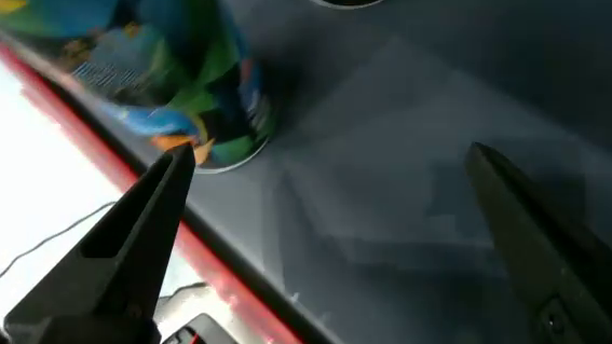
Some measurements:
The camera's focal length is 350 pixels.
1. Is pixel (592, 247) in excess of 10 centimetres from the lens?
no
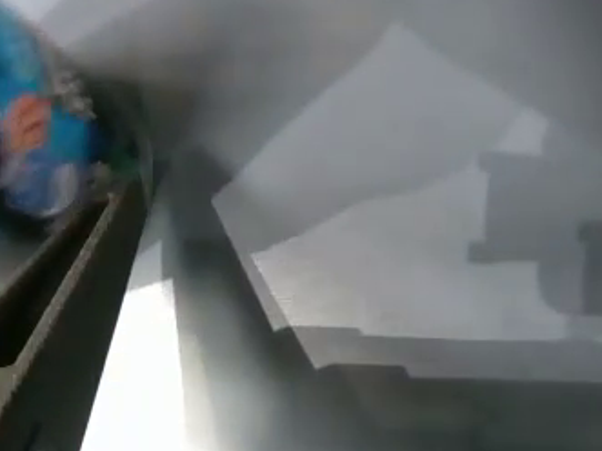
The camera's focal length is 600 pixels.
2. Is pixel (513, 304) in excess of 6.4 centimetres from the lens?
yes
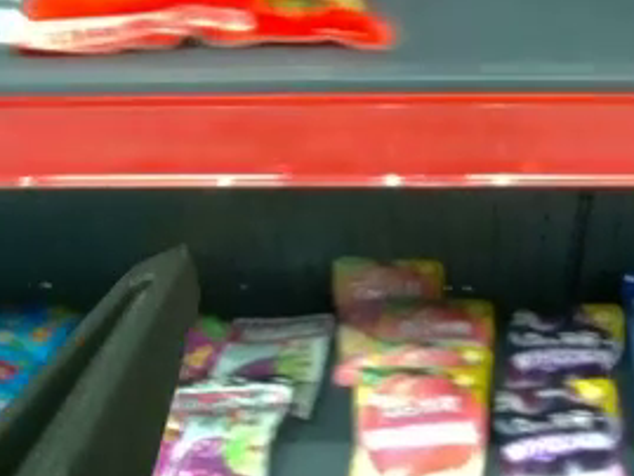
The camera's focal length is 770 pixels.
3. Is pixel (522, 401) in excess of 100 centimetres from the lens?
no
